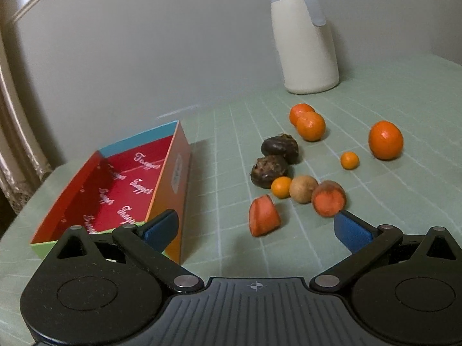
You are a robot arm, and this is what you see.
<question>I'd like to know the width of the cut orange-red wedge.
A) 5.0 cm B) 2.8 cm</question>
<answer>B) 2.8 cm</answer>
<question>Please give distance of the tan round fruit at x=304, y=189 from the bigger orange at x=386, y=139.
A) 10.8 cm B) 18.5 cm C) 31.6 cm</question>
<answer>A) 10.8 cm</answer>
